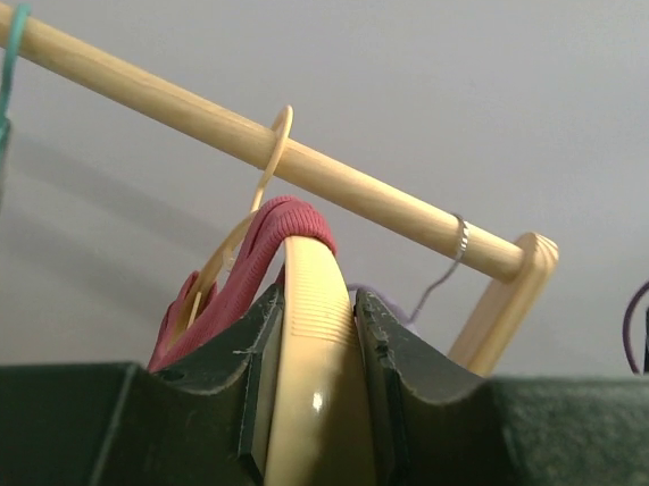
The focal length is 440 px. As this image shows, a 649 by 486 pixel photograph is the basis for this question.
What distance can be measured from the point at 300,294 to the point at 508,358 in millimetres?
505

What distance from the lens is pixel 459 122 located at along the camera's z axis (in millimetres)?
488

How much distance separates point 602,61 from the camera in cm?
46.7

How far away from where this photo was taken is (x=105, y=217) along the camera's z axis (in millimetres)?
533

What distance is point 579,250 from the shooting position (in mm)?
515

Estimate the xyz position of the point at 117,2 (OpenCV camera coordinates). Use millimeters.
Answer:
(-223, -260, 477)

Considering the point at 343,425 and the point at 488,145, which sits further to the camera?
the point at 488,145

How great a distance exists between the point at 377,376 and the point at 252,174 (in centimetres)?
44.4

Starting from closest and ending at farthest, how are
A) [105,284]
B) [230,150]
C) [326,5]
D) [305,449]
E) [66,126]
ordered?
[305,449], [230,150], [326,5], [66,126], [105,284]

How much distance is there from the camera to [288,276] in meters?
0.135

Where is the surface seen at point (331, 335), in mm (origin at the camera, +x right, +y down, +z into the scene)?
(2, 24, 114)

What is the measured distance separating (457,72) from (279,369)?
457 mm

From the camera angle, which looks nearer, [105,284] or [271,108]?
[271,108]

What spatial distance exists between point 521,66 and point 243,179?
1.086 ft

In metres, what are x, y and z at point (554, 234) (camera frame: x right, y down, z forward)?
(0.269, -0.010, 0.512)

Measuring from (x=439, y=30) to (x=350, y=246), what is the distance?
0.257 m

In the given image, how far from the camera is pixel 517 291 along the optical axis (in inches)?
11.86

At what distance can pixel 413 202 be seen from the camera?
0.993 feet

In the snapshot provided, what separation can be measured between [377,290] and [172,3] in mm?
394

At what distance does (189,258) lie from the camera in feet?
1.772

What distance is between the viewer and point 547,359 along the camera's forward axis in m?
0.550

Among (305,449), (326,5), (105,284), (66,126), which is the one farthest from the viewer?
(105,284)

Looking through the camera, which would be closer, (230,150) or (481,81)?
(230,150)
